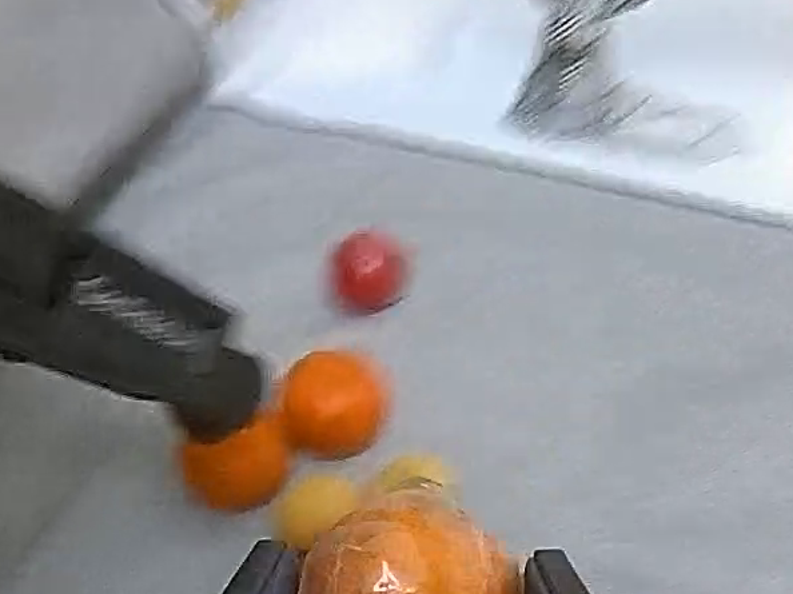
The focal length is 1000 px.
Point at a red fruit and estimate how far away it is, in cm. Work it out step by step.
Location: (365, 263)
Opposite edges: (368, 231), (368, 313)
Span in the image = 313 - 231 = 82 px
Real span ≈ 3.3 cm
Distance = focal length * real span / span in the image = 1000 * 3.3 / 82 = 40.2 cm
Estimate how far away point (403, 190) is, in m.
0.47
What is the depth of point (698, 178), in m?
0.47
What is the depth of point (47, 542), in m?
0.33
